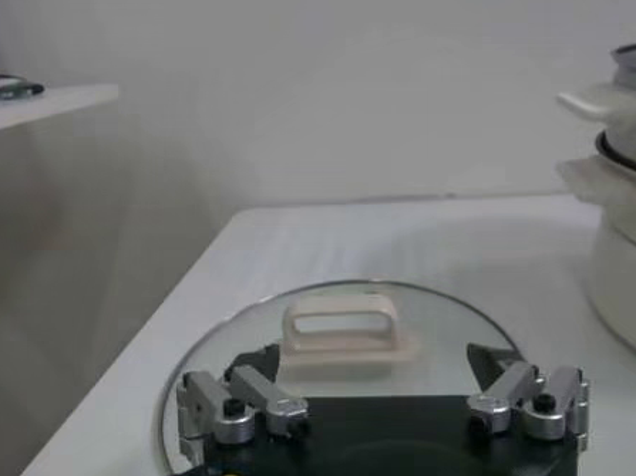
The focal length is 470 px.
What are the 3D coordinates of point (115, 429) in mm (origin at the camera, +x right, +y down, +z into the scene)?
(-147, 140, 349)

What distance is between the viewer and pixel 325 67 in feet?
2.160

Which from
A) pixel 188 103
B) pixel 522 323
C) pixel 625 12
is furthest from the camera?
pixel 188 103

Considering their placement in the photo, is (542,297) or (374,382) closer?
(374,382)

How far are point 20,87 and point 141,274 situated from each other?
0.380m

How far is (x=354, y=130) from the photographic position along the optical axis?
68.7 cm

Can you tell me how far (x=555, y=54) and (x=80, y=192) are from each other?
0.753 m

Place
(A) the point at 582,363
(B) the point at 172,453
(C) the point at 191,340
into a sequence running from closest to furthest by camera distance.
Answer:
(B) the point at 172,453, (A) the point at 582,363, (C) the point at 191,340

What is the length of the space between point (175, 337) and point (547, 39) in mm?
583

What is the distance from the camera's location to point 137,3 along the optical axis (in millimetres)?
663

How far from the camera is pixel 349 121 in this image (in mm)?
684

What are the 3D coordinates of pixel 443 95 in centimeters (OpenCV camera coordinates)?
(17.7, -20.0, 64.8)

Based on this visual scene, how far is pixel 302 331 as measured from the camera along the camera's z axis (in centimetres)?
36.3

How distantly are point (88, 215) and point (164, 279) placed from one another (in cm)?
16.2

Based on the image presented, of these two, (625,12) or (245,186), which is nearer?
(625,12)

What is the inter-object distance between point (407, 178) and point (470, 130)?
0.374ft

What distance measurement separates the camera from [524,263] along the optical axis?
50.1 centimetres

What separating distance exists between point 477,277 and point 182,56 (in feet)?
1.675

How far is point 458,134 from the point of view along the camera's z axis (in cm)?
66.7

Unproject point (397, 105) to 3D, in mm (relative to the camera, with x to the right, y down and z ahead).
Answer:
(115, -189, 663)

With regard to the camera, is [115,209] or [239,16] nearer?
[239,16]

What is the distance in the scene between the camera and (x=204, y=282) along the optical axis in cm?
54.3

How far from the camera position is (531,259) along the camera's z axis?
0.509 m
